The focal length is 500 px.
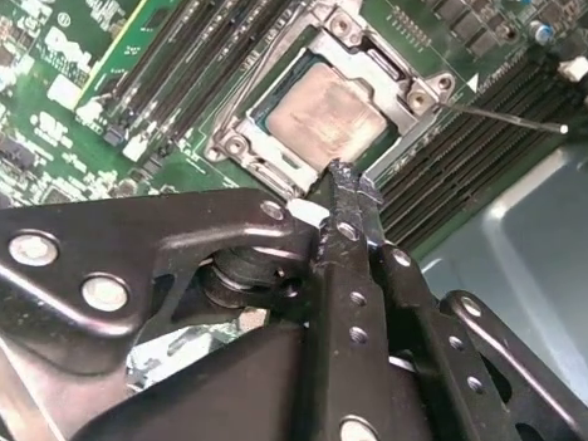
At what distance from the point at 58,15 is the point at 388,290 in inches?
7.26

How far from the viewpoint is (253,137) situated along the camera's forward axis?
0.742 feet

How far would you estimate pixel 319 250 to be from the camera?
0.357ft

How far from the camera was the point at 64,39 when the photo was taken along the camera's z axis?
213 mm

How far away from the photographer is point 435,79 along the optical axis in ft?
0.71

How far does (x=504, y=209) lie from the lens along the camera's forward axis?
242 mm

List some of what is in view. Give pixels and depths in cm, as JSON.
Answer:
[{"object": "cpu cover", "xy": [388, 63], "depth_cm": 21.0}]

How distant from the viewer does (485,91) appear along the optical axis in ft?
0.72

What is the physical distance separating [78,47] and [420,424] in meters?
0.21

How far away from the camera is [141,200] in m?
0.09

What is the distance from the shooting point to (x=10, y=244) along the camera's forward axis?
2.74 inches

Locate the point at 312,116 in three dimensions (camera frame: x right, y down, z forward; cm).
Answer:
(0.8, -4.6, 21.9)

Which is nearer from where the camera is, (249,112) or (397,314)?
(397,314)

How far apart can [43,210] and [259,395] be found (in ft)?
0.14

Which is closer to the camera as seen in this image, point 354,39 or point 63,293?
point 63,293

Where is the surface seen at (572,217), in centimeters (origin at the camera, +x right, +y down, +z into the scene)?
(11.7, -0.1, 20.5)

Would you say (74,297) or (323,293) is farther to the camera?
(323,293)
